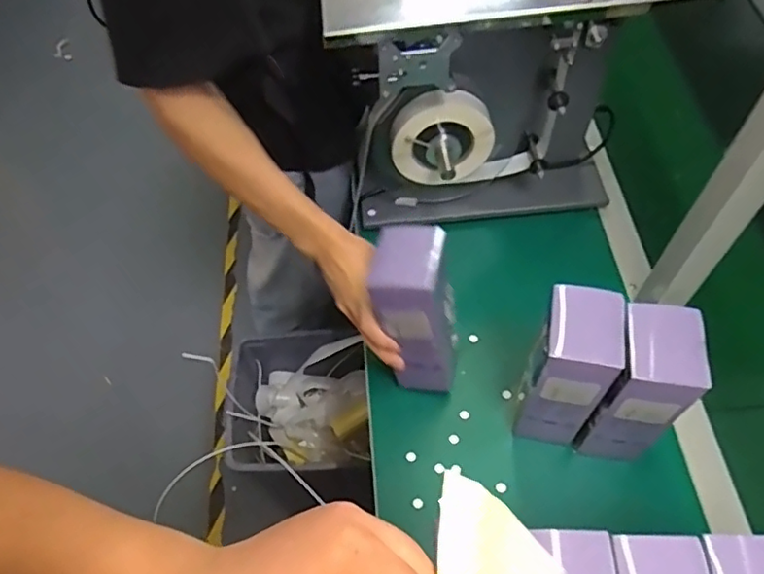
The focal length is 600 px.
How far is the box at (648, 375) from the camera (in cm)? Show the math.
Edge pixels: (684, 307), (624, 460)
Actual size ≈ 16.8 cm
Size in the image = sqrt((684 - 624)^2 + (460 - 307)^2) = 164 px
Distance from the camera = focal length * actual size / size in the image = 600 * 16.8 / 164 = 61.5 cm
